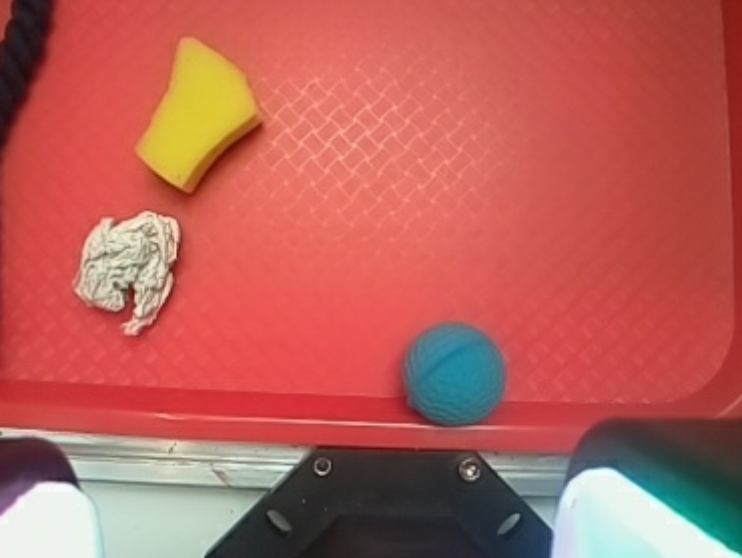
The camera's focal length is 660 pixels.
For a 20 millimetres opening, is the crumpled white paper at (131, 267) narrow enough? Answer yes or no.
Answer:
no
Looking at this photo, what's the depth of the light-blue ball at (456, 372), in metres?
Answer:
about 0.290 metres
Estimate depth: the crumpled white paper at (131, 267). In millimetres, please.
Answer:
about 302 millimetres
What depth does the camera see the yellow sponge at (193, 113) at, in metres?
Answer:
about 0.299 metres
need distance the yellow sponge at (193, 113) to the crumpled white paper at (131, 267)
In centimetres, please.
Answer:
about 7.6 centimetres
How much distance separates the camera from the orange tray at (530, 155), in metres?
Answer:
about 0.318 metres
